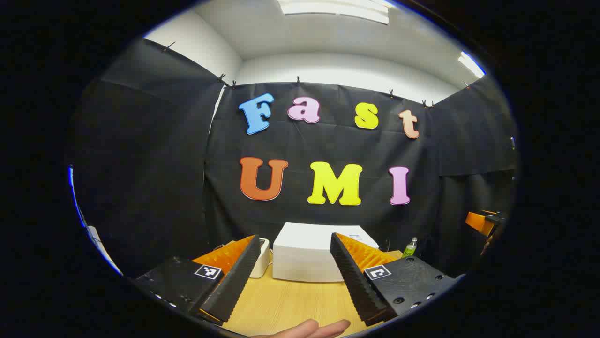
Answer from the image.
Looking at this photo, what's the depth of point (191, 108)? Give it in inches. Write numbers in words.
twenty-eight inches

What distance separates point (202, 170) from point (301, 272)? Give it in inches. Write numbers in words.
thirty-five inches

Compute the norm of the vector from point (191, 108) to point (304, 65). Give it in inches. Write numbers in words.
fifty inches

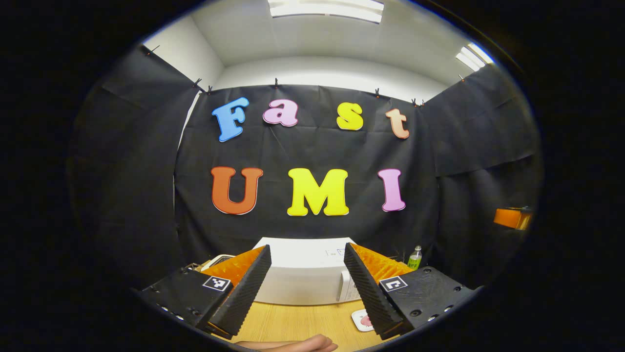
Looking at this photo, what's the depth of point (203, 243)? Give it in inches. Write numbers in words.
twenty-seven inches

What distance separates point (336, 136) from point (319, 155)? Give it in inches. Write numbers in words.
seven inches

Compute the norm of the vector from point (347, 176) to point (203, 243). Give it in inches. Write numbers in words.
thirty-eight inches

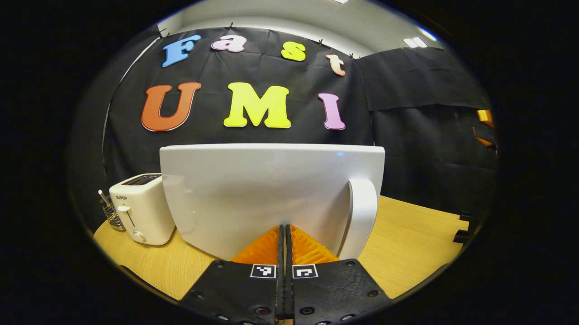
Looking at this photo, what's the depth of point (391, 95)? Give it in inches. Write numbers in words.
thirty-four inches

What distance separates point (350, 159) from point (400, 99)? Give it in inches. Write numbers in words.
forty-nine inches

Compute the norm of the vector from point (228, 161) to point (391, 95). Give it in inches. Write numbers in words.
fifty-three inches

